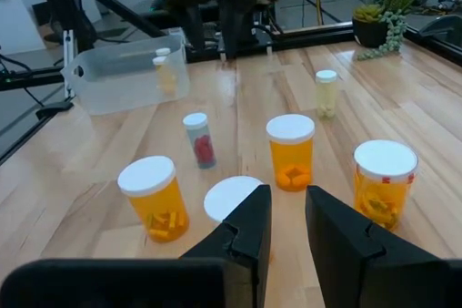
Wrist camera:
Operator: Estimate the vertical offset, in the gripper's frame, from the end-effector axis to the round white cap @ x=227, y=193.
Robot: down by 0.047 m
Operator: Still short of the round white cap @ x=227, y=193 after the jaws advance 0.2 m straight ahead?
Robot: no
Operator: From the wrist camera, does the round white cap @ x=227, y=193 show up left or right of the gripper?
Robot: left
